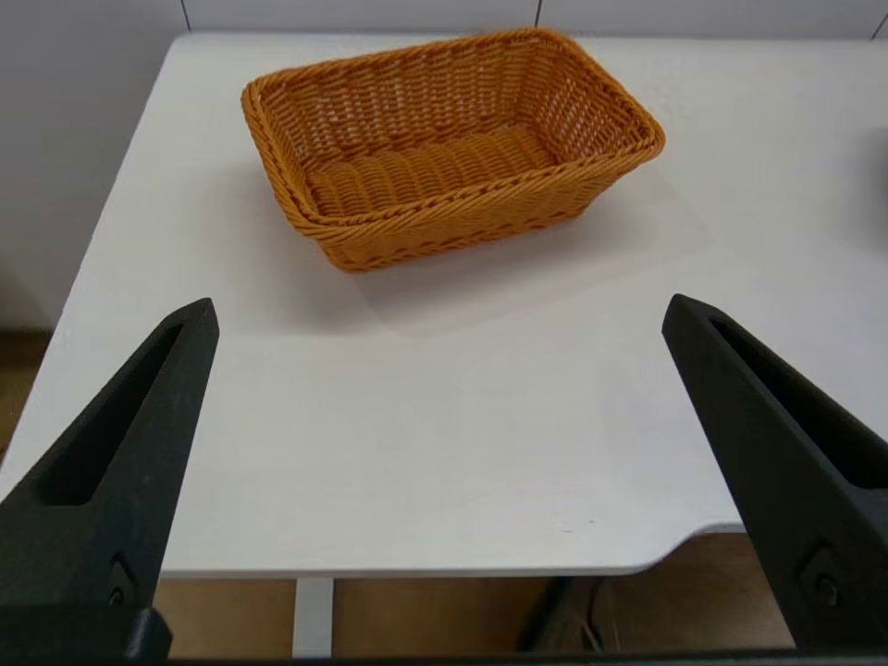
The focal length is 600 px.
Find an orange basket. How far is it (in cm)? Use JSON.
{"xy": [448, 139], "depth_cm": 56.1}
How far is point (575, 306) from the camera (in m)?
0.466
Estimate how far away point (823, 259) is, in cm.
50.3
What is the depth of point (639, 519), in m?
0.371
